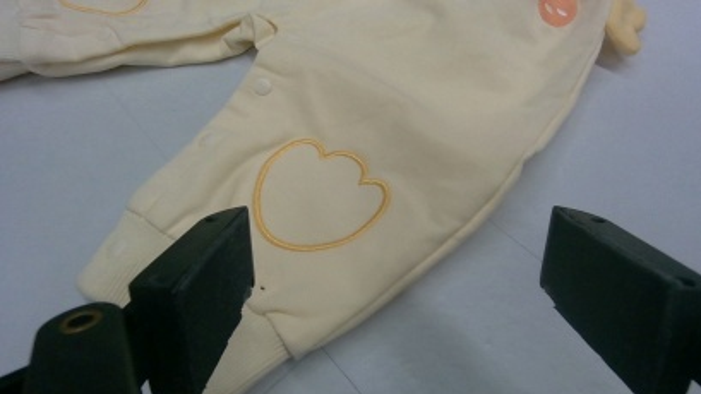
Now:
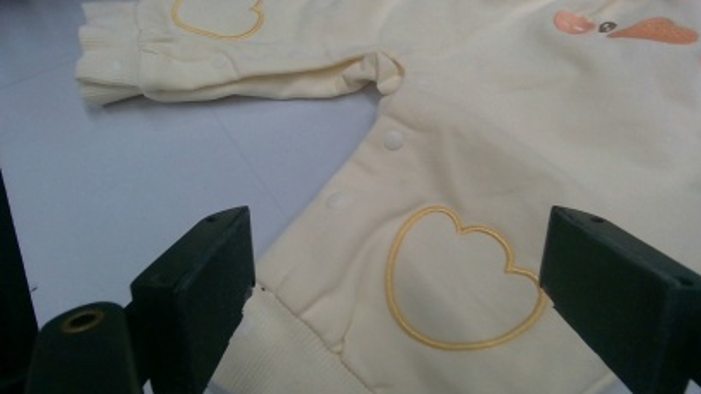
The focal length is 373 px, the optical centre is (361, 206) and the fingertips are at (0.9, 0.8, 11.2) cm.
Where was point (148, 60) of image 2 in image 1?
[28, 35]
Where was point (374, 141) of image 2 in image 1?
[246, 89]
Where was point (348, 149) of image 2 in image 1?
[225, 100]
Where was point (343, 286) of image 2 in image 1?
[209, 206]
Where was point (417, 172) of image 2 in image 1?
[284, 111]
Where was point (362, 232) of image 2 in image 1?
[231, 163]
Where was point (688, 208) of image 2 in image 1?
[520, 120]
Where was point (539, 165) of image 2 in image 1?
[389, 94]
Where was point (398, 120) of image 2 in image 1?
[267, 69]
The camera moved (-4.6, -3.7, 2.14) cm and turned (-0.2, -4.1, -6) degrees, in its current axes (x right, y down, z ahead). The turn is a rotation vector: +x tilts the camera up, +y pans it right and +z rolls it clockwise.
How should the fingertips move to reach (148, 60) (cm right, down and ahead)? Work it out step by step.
In image 1: (28, 35)
Lens distortion: small
Corrected for the turn = (28, 35) rotated by (0.2, 4.1, 6) degrees = (91, 12)
Parallax in x = 91 - 148 = -57 px
Pixels from centre = 91 - 361 = -270 px
Depth = (focal length · move right - pixels from centre · move ahead) / parallax = (373 · (-4.6) - (-270) · 2.14) / (-57) = (-1715.8 - (-577.8)) / (-57) = -1138 / (-57) = 20.0 cm
Right of the camera ≈ -11.6 cm
Down from the camera ≈ -7.9 cm
From the fingertips = (right, down, depth) - fingertips = (-11.6, -7.9, 20.0) - (0.9, 0.8, 11.2) = (-12.5, -8.7, 8.8) cm
Between the fingers? no
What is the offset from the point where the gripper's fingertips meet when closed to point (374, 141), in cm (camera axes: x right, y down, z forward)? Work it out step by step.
In image 1: (246, 89)
Lens distortion: small
Corrected for the turn = (246, 89) rotated by (0.2, 4.1, 6) degrees = (287, 80)
Parallax in x = 287 - 374 = -87 px
Pixels from centre = 287 - 361 = -74 px
Depth = (focal length · move right - pixels from centre · move ahead) / parallax = (373 · (-4.6) - (-74) · 2.14) / (-87) = (-1715.8 - (-158.36)) / (-87) = -1557.44 / (-87) = 17.9 cm
Right of the camera = (x - centre x) · depth / focal length = (374 - 361) · 17.9 / 373 = 0.6 cm
Down from the camera = (y - centre y) · depth / focal length = (141 - 206) · 17.9 / 373 = -3.1 cm
From the fingertips = (right, down, depth) - fingertips = (0.6, -3.1, 17.9) - (0.9, 0.8, 11.2) = (-0.3, -3.9, 6.7) cm
Between the fingers? no
